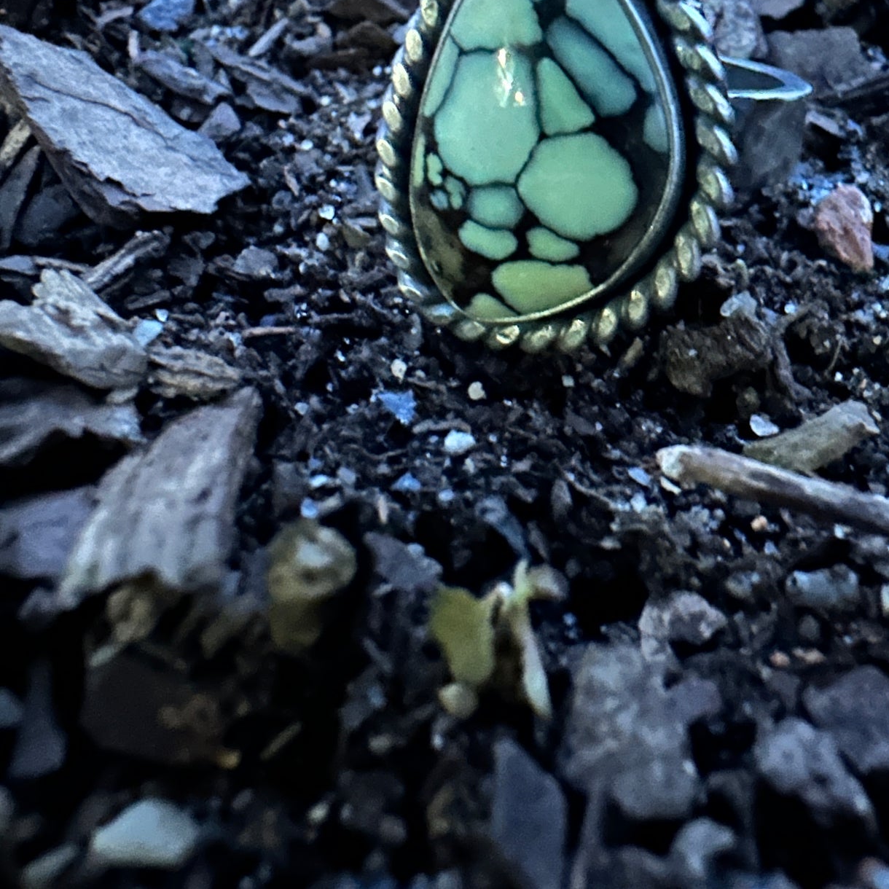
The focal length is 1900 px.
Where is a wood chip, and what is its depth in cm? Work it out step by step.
Position in the image: (169, 506)
Opposite edges: (71, 607), (259, 396)
Size in pixels = √((259 − 71)² + (607 − 396)²) = 283 px
Real size ≈ 1.3 cm
Distance from the camera = focal length × real size ÷ size in pixels = 1900 × 1.3 ÷ 283 = 8.7 cm
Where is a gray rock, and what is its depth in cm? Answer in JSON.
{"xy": [633, 734], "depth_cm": 8.3}
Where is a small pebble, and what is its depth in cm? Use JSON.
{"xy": [148, 836], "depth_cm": 7.8}
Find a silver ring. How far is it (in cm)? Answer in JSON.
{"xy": [557, 119], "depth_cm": 9.7}
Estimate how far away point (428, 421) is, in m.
0.100
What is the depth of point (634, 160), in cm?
9.6
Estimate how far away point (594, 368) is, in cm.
10.3
